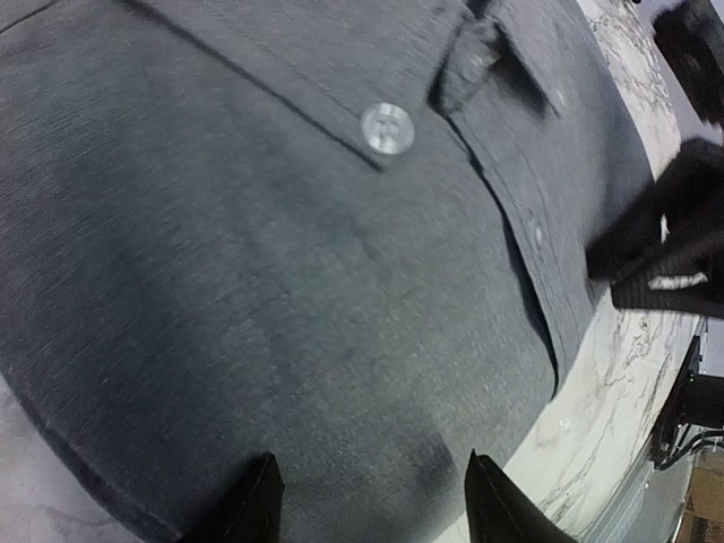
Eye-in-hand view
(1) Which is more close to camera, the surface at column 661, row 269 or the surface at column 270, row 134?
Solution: The surface at column 270, row 134.
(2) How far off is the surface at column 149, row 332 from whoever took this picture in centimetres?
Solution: Approx. 8.1 cm.
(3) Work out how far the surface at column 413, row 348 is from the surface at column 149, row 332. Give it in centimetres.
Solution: Approx. 7.9 cm.
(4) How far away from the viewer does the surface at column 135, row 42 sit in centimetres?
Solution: Approx. 7.7 cm.
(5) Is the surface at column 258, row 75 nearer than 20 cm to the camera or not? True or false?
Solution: True.
